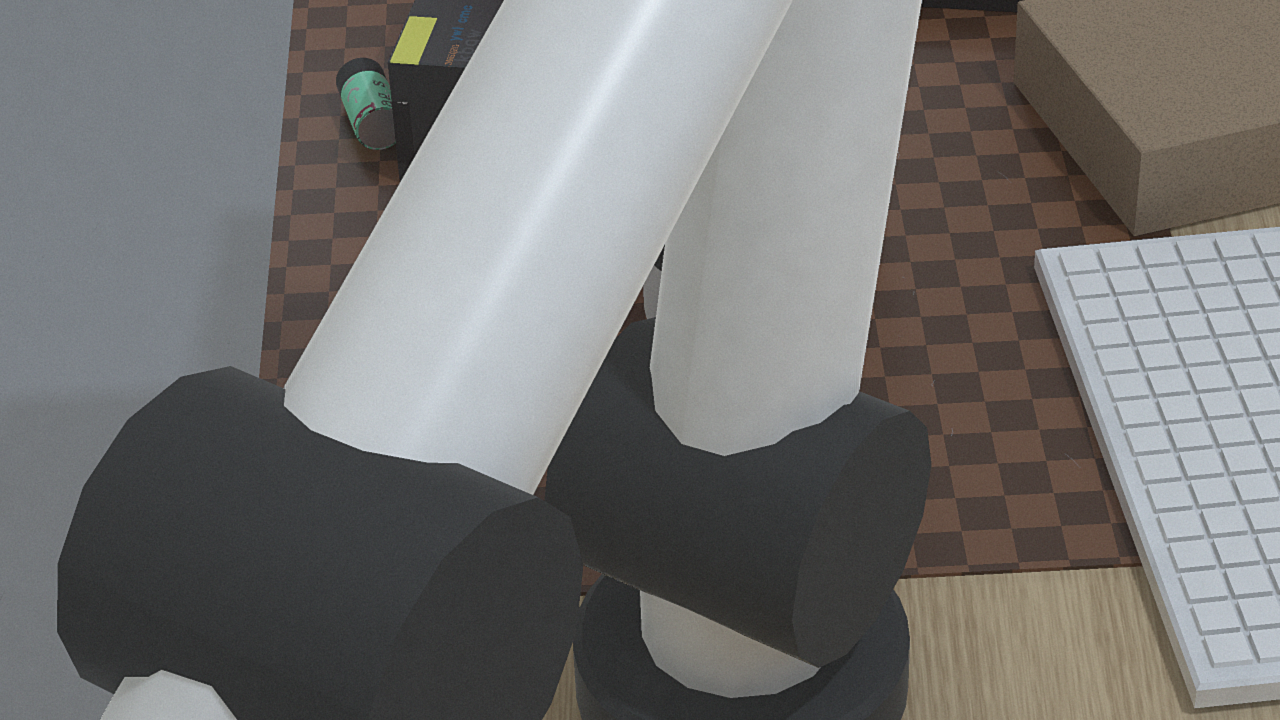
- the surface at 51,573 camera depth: 7.7 feet
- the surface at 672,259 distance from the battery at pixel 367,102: 1.5 feet
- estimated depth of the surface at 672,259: 3.6 feet
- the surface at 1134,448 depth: 4.3 feet
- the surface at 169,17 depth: 9.8 feet
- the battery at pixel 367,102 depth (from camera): 5.0 feet
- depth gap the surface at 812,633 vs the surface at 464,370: 0.9 feet
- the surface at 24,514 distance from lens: 7.9 feet
